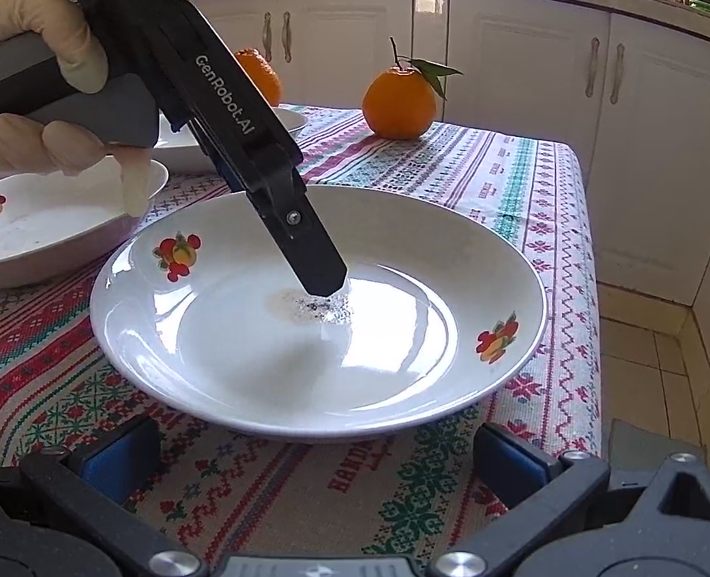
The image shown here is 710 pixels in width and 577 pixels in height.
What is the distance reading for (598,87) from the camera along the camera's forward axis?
952 mm

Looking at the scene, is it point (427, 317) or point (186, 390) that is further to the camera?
point (427, 317)

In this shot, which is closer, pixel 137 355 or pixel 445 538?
pixel 445 538

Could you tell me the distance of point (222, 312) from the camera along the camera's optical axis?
20.8 centimetres

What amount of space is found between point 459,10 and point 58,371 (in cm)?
113.4

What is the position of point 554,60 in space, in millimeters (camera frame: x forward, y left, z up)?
(966, -466, 527)

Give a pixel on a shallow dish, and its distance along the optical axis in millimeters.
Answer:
(36, 230), 282 millimeters

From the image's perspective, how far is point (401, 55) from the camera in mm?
1102

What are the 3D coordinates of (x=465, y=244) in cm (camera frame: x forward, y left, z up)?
(23.1, -5.4, 2.2)

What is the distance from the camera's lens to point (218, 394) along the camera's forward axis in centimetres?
16.1

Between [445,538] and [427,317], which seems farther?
[427,317]

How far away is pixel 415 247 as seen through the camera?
0.801ft

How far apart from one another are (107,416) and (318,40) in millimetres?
1219

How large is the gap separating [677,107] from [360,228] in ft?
3.451

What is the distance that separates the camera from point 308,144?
1.556 feet

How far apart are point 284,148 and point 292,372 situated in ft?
0.269

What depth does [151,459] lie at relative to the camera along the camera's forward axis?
0.122 m

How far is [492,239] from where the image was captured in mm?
223
